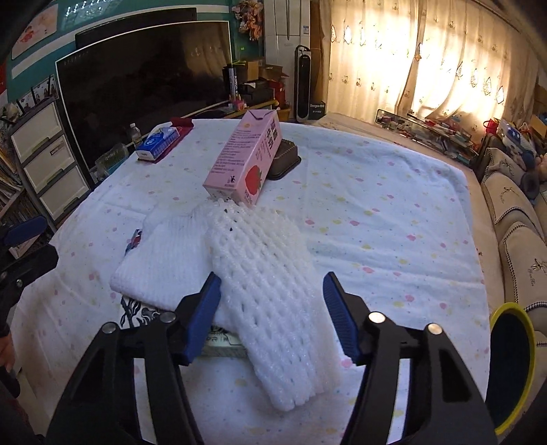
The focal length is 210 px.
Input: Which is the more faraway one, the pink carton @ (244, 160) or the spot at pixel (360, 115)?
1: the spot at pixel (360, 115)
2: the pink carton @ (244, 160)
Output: 1
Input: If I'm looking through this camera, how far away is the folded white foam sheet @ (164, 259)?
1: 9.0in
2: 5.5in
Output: 2
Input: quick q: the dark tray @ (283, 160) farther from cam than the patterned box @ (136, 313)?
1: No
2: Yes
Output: 2
